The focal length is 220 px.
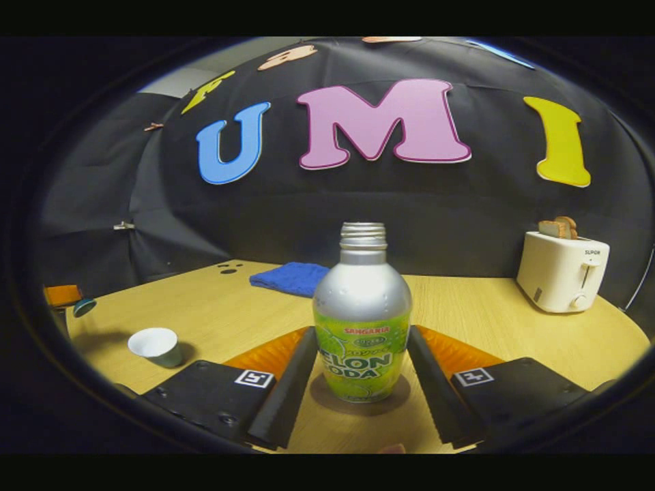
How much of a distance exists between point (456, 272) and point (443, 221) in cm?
14.3

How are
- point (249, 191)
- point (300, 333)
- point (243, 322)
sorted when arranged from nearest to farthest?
point (300, 333)
point (243, 322)
point (249, 191)

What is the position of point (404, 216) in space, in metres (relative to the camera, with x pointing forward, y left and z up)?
(0.453, -0.168, 0.074)

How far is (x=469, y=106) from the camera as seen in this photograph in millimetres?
293

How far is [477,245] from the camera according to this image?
407 millimetres

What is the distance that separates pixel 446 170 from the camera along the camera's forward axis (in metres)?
0.382

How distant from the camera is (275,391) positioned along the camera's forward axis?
0.066 metres

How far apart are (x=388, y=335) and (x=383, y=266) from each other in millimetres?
43

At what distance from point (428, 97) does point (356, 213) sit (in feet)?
1.176

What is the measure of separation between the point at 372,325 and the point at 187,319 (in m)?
0.307

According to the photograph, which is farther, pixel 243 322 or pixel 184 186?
pixel 184 186

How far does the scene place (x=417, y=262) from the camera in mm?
467

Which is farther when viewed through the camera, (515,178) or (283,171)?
(283,171)

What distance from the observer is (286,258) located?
0.593 meters

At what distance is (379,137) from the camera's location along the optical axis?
0.405 metres

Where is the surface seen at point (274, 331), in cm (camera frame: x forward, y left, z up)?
(25.7, 7.3, -12.5)

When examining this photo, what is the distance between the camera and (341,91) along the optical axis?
1.271ft

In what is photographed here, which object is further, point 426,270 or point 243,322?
point 426,270

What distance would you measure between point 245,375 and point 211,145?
0.627m

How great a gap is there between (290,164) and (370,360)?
0.521 m

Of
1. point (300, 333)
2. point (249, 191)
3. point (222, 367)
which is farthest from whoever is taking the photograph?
point (249, 191)

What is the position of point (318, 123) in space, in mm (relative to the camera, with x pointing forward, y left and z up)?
(435, 34, 326)

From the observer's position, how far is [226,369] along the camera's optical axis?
73 mm
